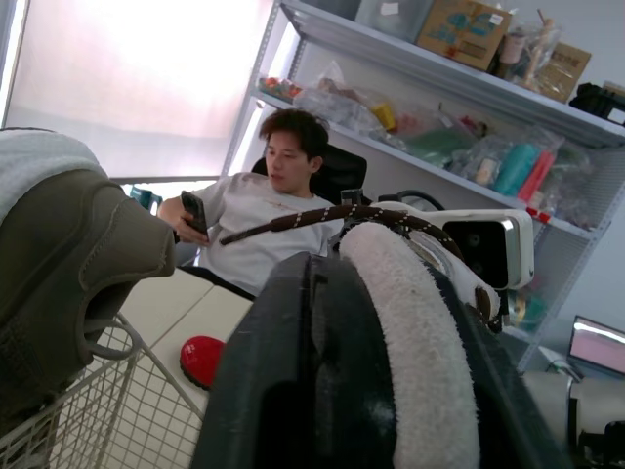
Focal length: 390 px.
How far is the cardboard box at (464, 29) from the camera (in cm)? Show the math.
Real size ≈ 25.5 cm
Endpoints: (429, 16), (498, 43)
Apparent size = sqrt((498 - 429)^2 + (43 - 16)^2) = 74 px
Distance from the camera = focal length * real size / apparent size = 390 * 25.5 / 74 = 134.4 cm
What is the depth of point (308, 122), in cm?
116.1
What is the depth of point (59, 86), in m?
0.955
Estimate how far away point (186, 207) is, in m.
0.940
